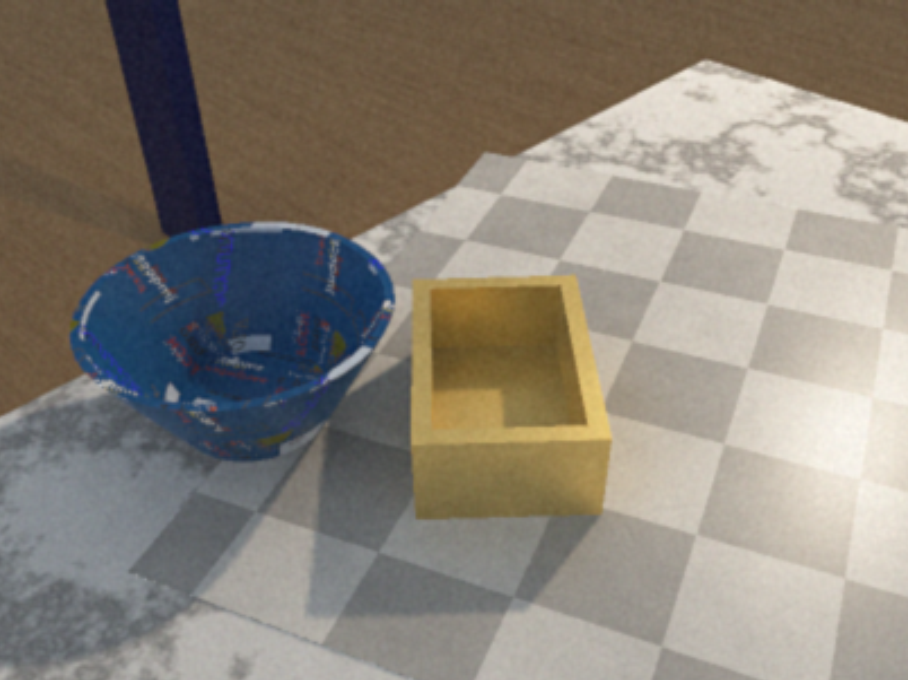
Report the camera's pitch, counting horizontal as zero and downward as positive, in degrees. 38
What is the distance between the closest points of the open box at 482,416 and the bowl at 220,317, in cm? 1.3
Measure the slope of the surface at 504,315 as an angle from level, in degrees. 90
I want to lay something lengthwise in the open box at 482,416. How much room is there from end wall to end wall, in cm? 9.1
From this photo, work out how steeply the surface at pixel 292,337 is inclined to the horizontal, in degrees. 60
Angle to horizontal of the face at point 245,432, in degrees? 61
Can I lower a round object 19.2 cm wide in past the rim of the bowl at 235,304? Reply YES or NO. NO
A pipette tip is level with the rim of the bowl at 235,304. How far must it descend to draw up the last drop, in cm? 4.9
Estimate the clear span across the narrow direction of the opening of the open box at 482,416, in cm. 5.7
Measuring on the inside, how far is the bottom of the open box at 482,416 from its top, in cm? 3.3
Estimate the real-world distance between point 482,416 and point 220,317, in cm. 13.1
